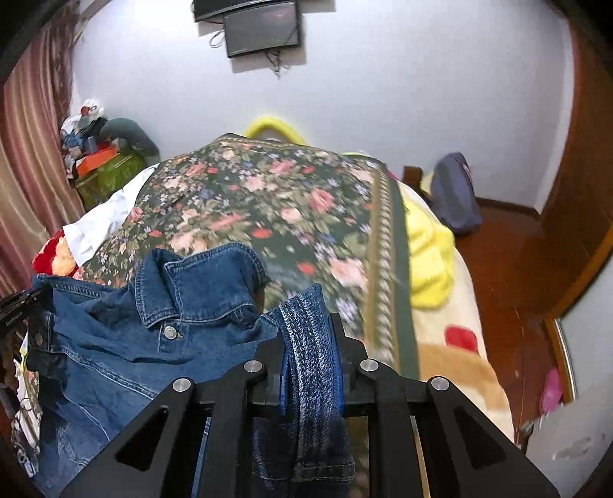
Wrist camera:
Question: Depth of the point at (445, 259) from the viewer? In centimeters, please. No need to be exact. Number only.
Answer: 35

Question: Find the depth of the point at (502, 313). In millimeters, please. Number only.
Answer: 800

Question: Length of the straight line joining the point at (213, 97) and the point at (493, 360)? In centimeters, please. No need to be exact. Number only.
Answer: 195

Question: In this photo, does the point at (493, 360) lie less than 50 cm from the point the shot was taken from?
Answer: No.

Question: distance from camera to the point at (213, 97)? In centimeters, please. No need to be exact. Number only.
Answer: 109

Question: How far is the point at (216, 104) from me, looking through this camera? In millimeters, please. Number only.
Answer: 1120

